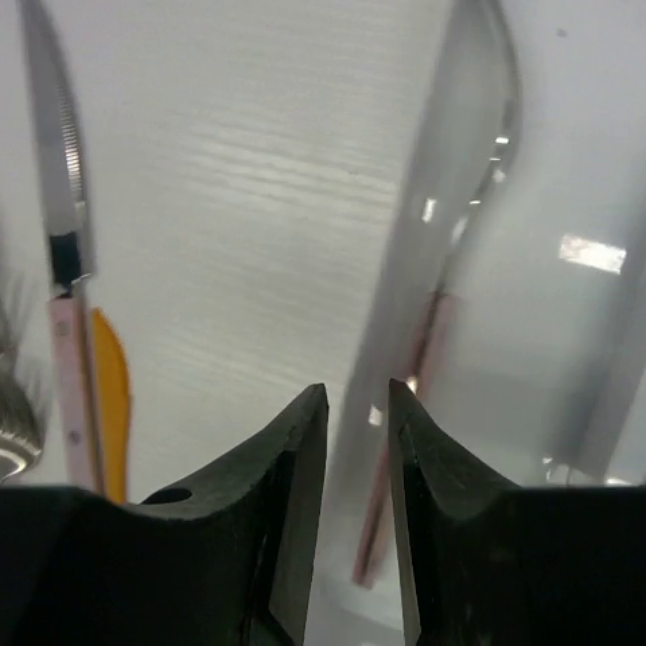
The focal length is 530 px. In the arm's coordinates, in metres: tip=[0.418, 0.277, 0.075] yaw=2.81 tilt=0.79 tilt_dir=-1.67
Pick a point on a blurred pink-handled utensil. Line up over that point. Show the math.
Blurred pink-handled utensil: at (434, 316)
Spot straight below the gripper: (388, 367)
Offset right in the picture ≈ 0.017 m
Offset up in the picture ≈ 0.019 m
Picture right, in the arm's axes = (cos(yaw), sin(yaw)) = (cos(2.81), sin(2.81)) = (-0.946, 0.326)
Picture up, in the arm's axes = (-sin(yaw), cos(yaw)) = (-0.326, -0.946)
Move = offset right * picture right + offset up * picture up = 0.017 * (-0.946, 0.326) + 0.019 * (-0.326, -0.946) = (-0.022, -0.012) m
New position = tip + move = (0.418, 0.277) + (-0.022, -0.012) = (0.396, 0.265) m
Distance to move = sqrt((-0.022)^2 + (-0.012)^2) = 0.025 m
Lined up to begin with (within 0.02 m)? 0.025 >= 0.02, so no
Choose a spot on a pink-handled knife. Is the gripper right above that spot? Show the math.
Pink-handled knife: at (70, 337)
Spot straight below the gripper: (388, 367)
Offset right in the picture ≈ -0.135 m
Offset up in the picture ≈ 0.008 m
Picture right, in the arm's axes = (cos(yaw), sin(yaw)) = (cos(2.81), sin(2.81)) = (-0.946, 0.326)
Picture up, in the arm's axes = (-sin(yaw), cos(yaw)) = (-0.326, -0.946)
Move = offset right * picture right + offset up * picture up = -0.135 * (-0.946, 0.326) + 0.008 * (-0.326, -0.946) = (0.125, -0.052) m
New position = tip + move = (0.418, 0.277) + (0.125, -0.052) = (0.543, 0.225) m
Distance to move = sqrt(0.125^2 + (-0.052)^2) = 0.135 m
Lined up (within 0.02 m)? 0.135 >= 0.02, so no
